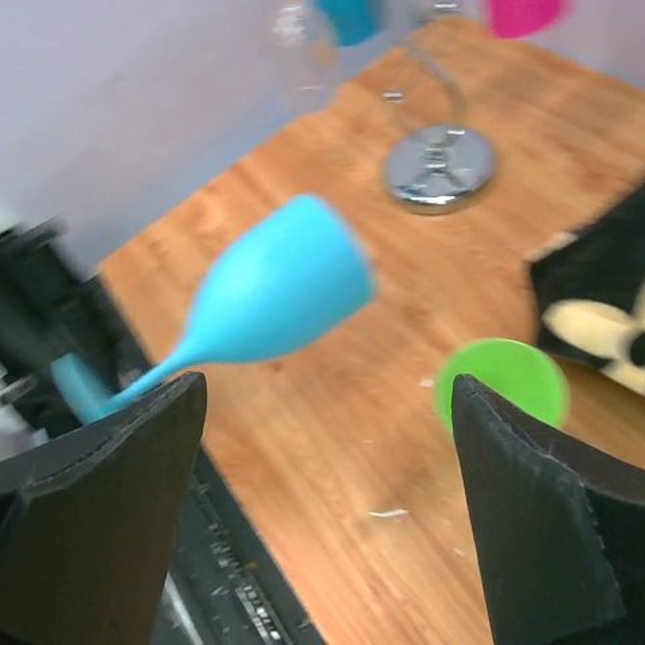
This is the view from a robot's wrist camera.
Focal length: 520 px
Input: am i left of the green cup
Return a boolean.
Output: True
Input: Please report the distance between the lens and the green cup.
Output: ~382 millimetres
